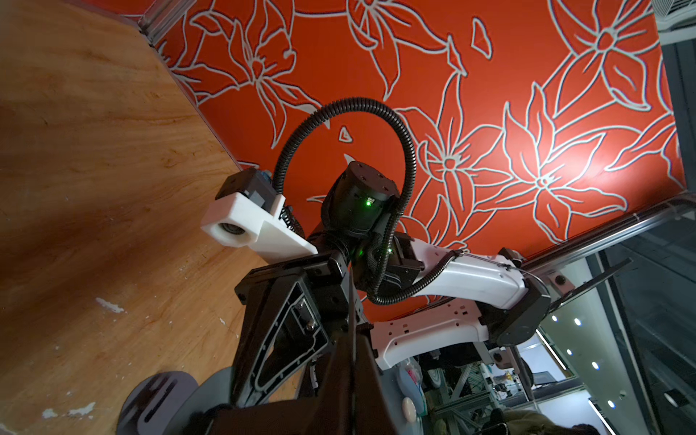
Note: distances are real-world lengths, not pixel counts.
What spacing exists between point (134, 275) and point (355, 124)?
516 millimetres

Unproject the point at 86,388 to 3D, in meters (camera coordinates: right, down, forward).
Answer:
(-0.248, 0.155, 0.227)

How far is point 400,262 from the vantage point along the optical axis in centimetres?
29.8

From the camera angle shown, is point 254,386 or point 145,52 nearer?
point 254,386

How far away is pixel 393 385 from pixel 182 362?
2.247 ft

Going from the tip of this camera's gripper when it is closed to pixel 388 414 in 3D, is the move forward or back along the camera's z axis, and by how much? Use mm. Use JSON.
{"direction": "back", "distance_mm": 34}

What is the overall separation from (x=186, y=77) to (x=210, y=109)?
0.291 ft

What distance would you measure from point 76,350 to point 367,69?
2.098ft

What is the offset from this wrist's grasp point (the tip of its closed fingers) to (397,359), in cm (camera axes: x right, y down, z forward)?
(8.2, 20.2, 34.5)

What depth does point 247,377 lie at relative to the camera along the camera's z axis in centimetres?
14.9

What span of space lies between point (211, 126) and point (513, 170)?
2.636ft

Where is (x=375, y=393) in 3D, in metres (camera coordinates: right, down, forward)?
(0.006, 0.047, 0.066)

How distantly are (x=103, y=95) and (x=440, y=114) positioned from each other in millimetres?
646

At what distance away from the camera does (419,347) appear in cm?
42.8

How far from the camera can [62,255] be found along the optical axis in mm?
254

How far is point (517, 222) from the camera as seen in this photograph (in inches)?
26.48

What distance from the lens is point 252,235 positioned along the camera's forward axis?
0.179m

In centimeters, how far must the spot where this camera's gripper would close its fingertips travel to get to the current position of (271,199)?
13.7

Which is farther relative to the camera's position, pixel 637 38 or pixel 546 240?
pixel 546 240

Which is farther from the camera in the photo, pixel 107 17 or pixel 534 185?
pixel 534 185

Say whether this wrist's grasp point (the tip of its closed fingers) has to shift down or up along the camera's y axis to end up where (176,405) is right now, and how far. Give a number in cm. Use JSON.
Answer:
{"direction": "down", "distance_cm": 14.7}

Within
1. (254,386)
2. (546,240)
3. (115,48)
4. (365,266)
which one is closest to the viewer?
(254,386)

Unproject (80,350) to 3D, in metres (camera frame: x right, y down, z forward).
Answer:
(-0.261, 0.126, 0.235)

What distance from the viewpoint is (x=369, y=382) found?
7.0 cm

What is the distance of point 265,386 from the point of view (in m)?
0.162

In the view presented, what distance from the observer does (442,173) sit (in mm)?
646

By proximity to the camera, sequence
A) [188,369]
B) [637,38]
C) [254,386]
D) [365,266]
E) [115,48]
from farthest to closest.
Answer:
[637,38] > [115,48] > [188,369] > [365,266] > [254,386]
